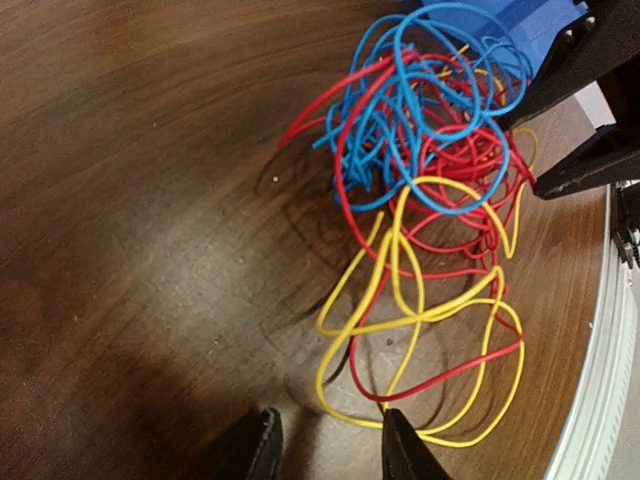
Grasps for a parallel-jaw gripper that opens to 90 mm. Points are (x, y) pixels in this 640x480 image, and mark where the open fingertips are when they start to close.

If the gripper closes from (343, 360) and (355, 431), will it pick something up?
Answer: No

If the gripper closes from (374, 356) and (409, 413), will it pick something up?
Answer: Yes

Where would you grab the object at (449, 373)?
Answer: [[424, 330], [432, 390]]

